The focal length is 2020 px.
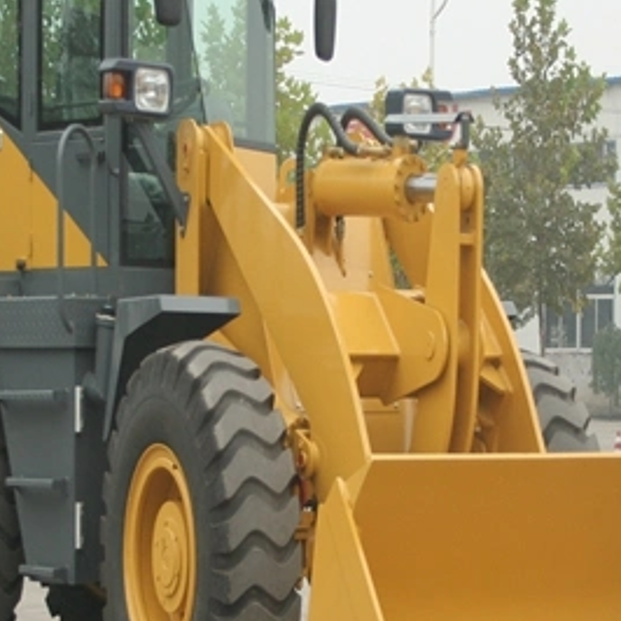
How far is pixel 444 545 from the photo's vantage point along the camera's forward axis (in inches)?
269

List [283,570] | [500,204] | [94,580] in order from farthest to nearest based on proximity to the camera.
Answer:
[500,204], [94,580], [283,570]

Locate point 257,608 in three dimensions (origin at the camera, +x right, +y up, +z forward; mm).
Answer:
(-183, -1037, 7012)

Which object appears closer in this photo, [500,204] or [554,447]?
[554,447]

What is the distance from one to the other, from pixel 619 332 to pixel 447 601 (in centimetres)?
4540

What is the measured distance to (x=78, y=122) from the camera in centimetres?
880

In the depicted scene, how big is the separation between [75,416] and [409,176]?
5.52 ft

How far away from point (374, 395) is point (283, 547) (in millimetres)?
1120

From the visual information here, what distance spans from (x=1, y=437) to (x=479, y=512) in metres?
2.74

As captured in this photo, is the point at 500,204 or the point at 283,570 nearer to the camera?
the point at 283,570

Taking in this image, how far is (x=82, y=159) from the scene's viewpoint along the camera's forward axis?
8677mm

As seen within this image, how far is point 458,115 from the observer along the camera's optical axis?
816cm

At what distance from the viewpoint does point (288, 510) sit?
23.3 ft

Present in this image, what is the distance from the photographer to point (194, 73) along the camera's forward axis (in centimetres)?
879

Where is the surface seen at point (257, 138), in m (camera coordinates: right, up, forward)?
(-0.23, 0.76, 8.98)

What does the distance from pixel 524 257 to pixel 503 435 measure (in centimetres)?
2623

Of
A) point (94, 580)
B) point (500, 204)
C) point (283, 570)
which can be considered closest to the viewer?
point (283, 570)

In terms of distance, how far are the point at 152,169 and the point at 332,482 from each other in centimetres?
193

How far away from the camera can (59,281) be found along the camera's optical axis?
865 centimetres

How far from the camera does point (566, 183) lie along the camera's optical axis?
34275 millimetres

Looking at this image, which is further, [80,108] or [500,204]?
[500,204]

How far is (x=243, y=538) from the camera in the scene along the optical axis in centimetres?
700

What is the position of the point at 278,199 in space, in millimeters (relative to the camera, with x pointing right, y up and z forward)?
(-136, 478, 8781)
